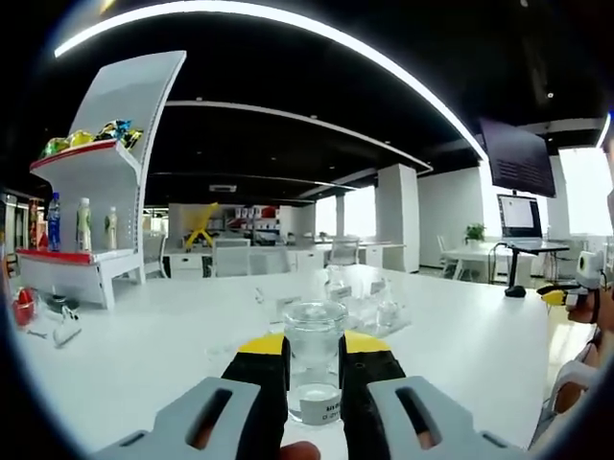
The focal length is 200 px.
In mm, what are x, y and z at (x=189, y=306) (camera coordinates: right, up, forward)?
(-402, -236, 538)

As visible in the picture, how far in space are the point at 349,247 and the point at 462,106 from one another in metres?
3.004

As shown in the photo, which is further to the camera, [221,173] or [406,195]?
[221,173]

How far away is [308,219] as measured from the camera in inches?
239.22

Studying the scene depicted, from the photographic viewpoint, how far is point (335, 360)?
8.8 cm

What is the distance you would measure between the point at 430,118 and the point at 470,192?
2410mm

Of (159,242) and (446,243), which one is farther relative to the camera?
(446,243)

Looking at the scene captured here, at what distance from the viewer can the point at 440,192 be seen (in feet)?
15.010

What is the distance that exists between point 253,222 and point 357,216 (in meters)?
3.012

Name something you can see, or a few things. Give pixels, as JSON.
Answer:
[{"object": "desk", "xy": [144, 354]}, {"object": "white display shelf", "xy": [101, 182]}, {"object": "small clear bottle", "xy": [314, 358]}]

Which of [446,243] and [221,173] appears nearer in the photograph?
[446,243]

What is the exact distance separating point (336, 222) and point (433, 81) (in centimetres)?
459.8

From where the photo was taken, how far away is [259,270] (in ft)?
3.784

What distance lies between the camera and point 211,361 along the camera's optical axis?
0.278m

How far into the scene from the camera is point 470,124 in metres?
2.419

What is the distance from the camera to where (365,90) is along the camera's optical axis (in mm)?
2262

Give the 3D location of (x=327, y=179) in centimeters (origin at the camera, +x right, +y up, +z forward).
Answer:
(40.8, 157.7, 580.4)

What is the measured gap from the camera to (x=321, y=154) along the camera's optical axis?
4284 mm
